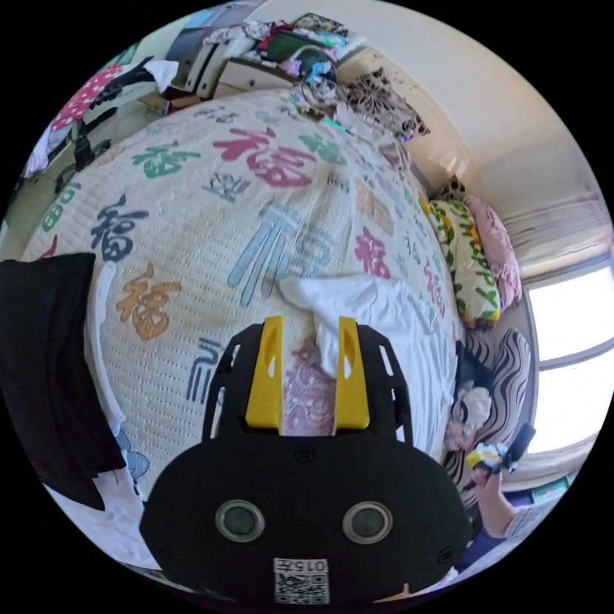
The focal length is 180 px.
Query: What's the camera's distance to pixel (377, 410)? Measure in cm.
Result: 6.3 cm
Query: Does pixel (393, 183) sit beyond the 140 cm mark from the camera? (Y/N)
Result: N
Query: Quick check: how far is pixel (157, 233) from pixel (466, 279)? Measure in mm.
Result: 1171 mm
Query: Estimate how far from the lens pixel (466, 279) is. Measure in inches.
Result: 28.8 in
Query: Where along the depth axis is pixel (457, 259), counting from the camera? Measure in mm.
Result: 774 mm
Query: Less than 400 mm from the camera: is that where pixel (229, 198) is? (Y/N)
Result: Y
